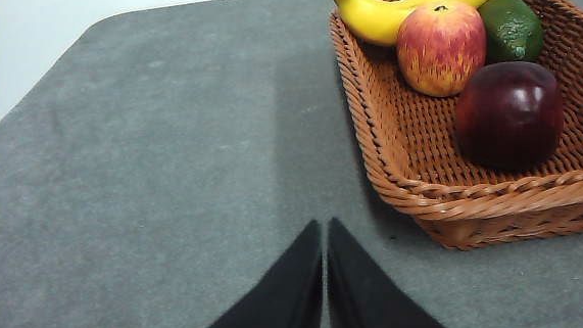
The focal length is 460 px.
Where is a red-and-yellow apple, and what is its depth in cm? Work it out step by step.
Location: (440, 47)
Edges: (397, 57), (486, 42)
Apparent size = sqrt((486 - 397)^2 + (57 - 42)^2) = 90 px
Real size: about 6.8 cm
Depth = focal length * real size / apparent size = 460 * 6.8 / 90 = 34.8 cm
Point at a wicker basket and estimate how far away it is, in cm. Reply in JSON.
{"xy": [471, 198], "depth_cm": 20.8}
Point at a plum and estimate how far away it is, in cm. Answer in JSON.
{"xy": [509, 113], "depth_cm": 26.7}
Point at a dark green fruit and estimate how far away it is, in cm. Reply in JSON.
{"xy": [512, 29], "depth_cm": 36.7}
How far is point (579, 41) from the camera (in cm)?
34.8
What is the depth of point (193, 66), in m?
0.503
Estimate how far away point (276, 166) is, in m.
0.341
